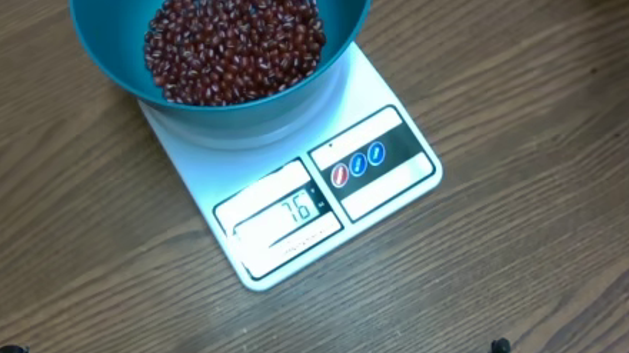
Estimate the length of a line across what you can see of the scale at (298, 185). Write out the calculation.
Actual size ~ 15.2 cm
Edges: (196, 201), (389, 87)
Size in the image = sqrt((389 - 196)**2 + (201 - 87)**2) = 224 px
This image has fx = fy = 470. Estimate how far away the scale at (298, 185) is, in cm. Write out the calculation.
Depth = focal length * actual size / size in the image = 470 * 15.2 / 224 = 31.9 cm
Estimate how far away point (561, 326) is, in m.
0.292
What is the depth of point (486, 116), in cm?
33.0
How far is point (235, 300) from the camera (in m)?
0.309
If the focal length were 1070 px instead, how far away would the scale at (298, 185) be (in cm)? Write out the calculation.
Depth = focal length * actual size / size in the image = 1070 * 15.2 / 224 = 72.6 cm
